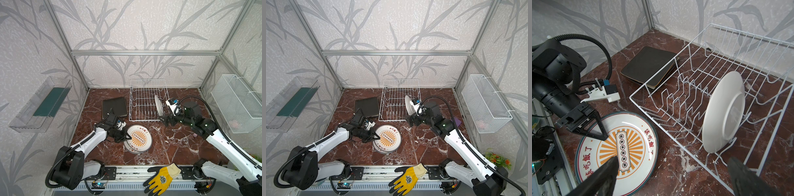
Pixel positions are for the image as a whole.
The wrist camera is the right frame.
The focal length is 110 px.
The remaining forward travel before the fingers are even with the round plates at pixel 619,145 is 0.19 m.
